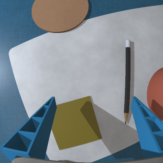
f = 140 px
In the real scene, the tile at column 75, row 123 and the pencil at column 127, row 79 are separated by 9.7 centimeters, point to point.
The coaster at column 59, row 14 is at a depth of 18.9 centimeters.
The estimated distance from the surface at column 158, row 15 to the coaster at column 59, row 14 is 17.4 centimeters.
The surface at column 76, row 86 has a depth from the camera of 18.9 centimeters.
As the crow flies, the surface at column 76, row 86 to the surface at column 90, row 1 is 14.0 centimeters.
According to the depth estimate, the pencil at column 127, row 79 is 18.4 centimeters from the camera.
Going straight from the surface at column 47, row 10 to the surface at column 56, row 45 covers 6.3 centimeters.
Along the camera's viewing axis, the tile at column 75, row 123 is 18.5 centimeters out.
